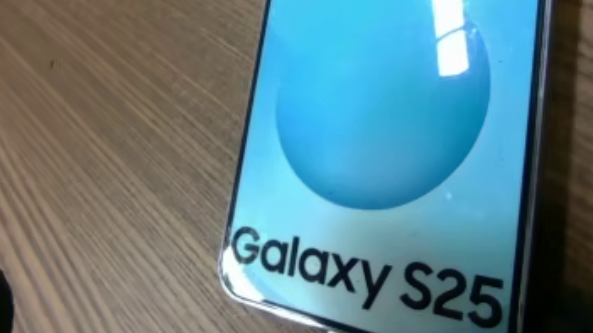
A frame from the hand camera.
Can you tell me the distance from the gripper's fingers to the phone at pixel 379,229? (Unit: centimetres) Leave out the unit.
2.9
